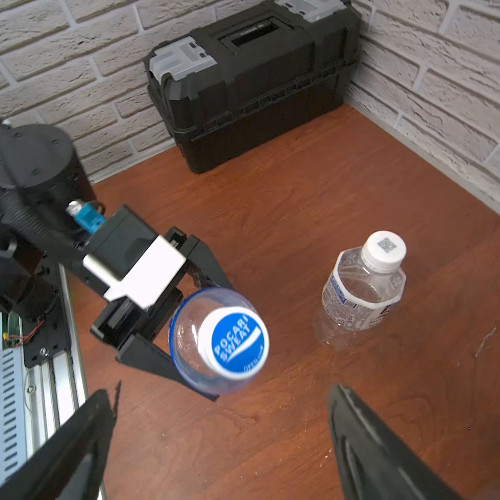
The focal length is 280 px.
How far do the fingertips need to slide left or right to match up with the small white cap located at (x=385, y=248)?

13.1cm to the right

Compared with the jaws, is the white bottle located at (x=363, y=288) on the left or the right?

right

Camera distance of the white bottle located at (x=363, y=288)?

25.6cm

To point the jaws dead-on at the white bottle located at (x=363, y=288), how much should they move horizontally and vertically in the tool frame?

12.7cm to the right / 6.0cm down

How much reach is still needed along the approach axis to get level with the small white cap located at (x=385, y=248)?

14.1cm

